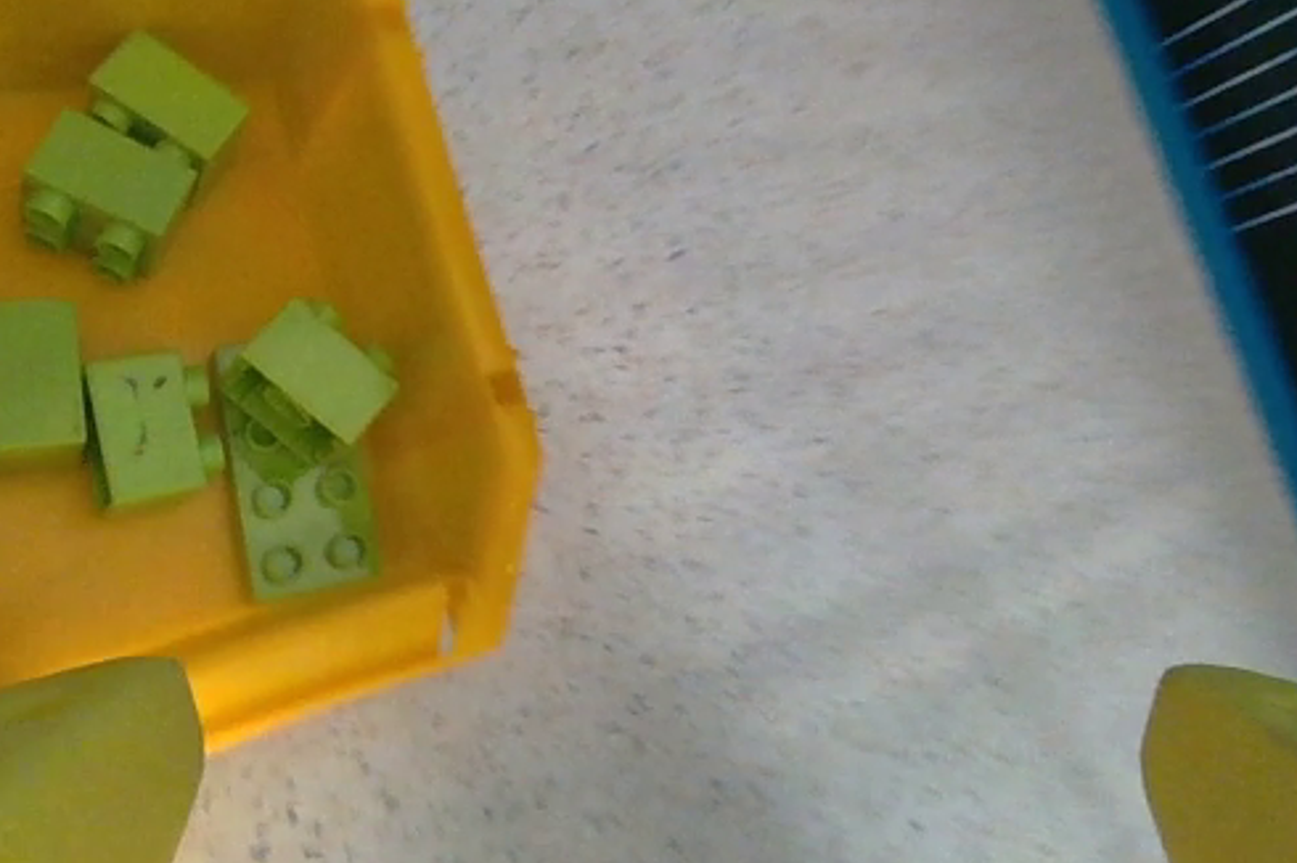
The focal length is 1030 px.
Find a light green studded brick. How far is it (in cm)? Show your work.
Pixel: (157, 99)
Edge pixels: (143, 141), (189, 64)
Span in the image = √((189 − 143)² + (141 − 64)²) = 90 px
Real span ≈ 2.2 cm
Distance from the camera = focal length × real span / span in the image = 1030 × 2.2 / 90 = 25.2 cm
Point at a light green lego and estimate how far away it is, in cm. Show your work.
Pixel: (14, 353)
Edge pixels: (11, 304), (22, 467)
Span in the image = √((22 − 11)² + (467 − 304)²) = 163 px
Real span ≈ 3.5 cm
Distance from the camera = focal length × real span / span in the image = 1030 × 3.5 / 163 = 22.1 cm
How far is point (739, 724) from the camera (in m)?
0.316
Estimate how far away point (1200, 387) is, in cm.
49.1
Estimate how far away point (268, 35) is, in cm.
26.4
